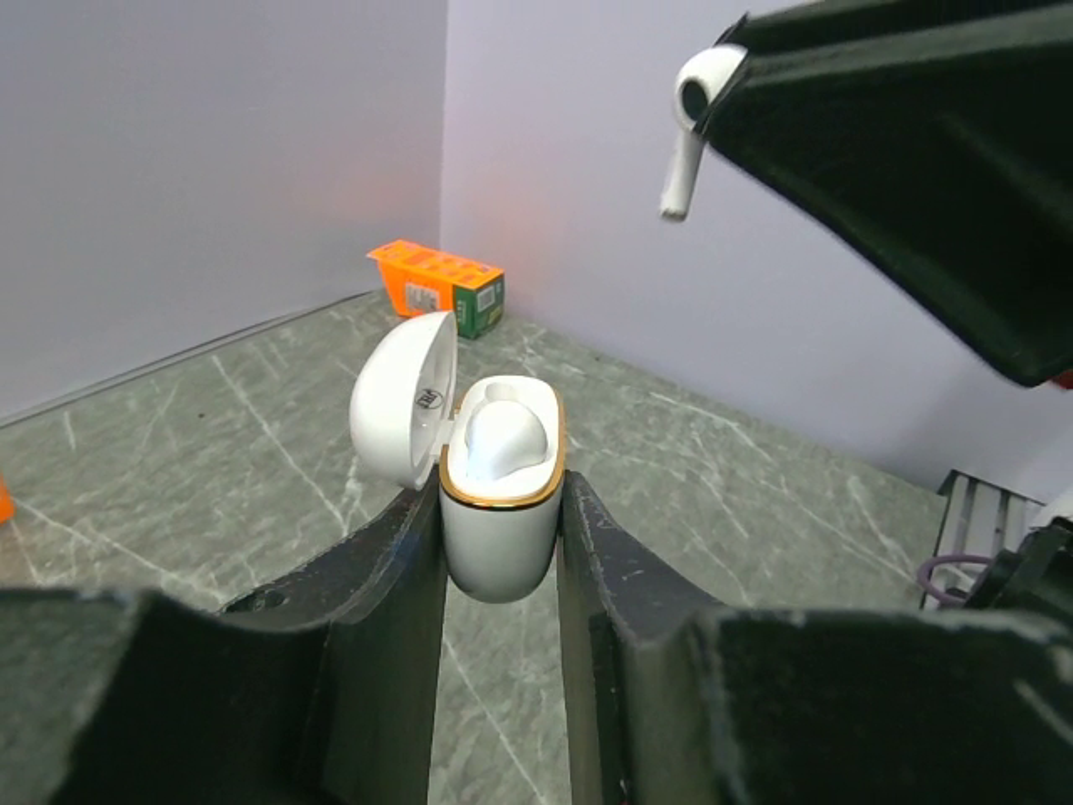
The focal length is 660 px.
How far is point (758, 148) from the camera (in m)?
0.113
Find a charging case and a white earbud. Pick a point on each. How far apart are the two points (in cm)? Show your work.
Charging case: pixel (408, 426), depth ≈ 11.3 cm
White earbud: pixel (706, 74), depth ≈ 11.2 cm
Difference in the image plane ≈ 7.9 cm
Depth difference = 11.3 − 11.2 = 0.1 cm
Total distance = √(difference in the image plane² + depth difference²) = √(7.9² + 0.1²) = 7.9 cm
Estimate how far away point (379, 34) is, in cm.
74.5
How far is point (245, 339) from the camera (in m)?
0.748
